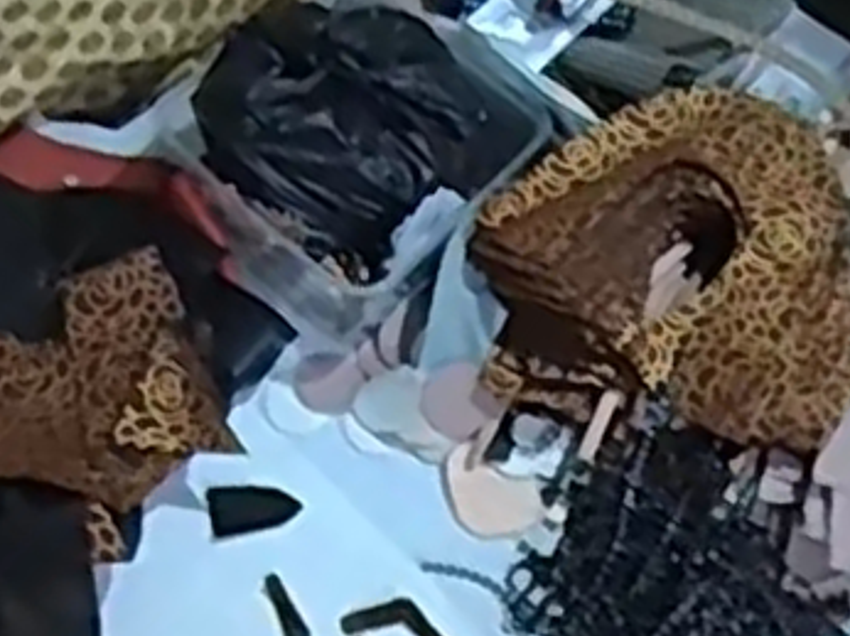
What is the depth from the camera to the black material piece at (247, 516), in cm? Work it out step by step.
Edge pixels: (208, 518), (301, 502)
Actual size parallel to the image plane ≈ 4.5 cm
Apparent size = √((301 − 208)² + (518 − 502)²) = 94 px
Focal length ≈ 1500 px
Depth = focal length × actual size ÷ apparent size = 1500 × 4.5 ÷ 94 = 71.8 cm
